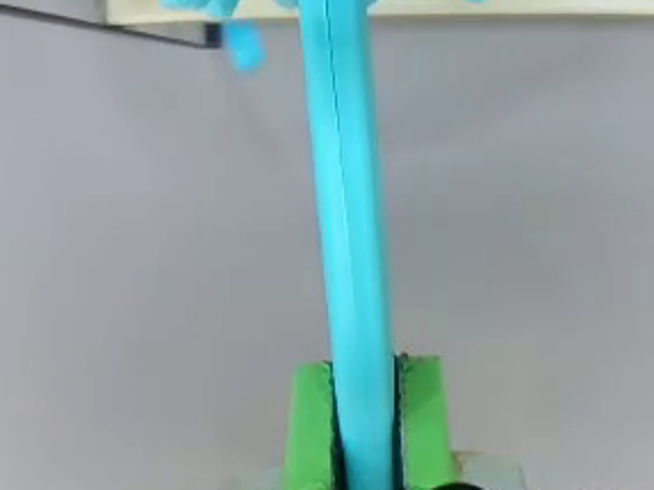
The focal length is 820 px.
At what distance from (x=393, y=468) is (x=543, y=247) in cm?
41.3

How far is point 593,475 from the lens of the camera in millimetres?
539

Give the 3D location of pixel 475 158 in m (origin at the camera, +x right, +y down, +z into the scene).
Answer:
(0.095, -0.055, 0.518)

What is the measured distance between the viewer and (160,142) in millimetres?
555

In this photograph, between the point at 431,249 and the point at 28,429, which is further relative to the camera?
the point at 28,429

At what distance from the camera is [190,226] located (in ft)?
1.84

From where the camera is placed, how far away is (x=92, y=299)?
58.5 cm

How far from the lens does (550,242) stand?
0.52m

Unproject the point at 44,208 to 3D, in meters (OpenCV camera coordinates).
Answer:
(-0.207, -0.025, 0.581)

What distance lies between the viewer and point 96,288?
0.58 metres

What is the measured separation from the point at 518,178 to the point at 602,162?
0.06 m

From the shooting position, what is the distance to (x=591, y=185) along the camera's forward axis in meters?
0.51

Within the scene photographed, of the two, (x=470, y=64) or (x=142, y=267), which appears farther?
(x=142, y=267)

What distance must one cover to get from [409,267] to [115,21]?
254mm

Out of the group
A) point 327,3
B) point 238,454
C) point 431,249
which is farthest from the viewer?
point 238,454

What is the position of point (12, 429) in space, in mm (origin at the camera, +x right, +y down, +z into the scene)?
(-251, 150, 619)

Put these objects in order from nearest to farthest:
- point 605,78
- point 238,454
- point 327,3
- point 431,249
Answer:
point 327,3 < point 605,78 < point 431,249 < point 238,454

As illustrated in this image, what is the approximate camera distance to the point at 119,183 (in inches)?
22.27

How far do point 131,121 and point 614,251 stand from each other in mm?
337

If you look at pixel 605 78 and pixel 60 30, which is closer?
pixel 605 78

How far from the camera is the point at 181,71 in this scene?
21.43 inches

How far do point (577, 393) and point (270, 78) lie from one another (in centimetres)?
29.4

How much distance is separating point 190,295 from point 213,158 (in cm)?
9.7
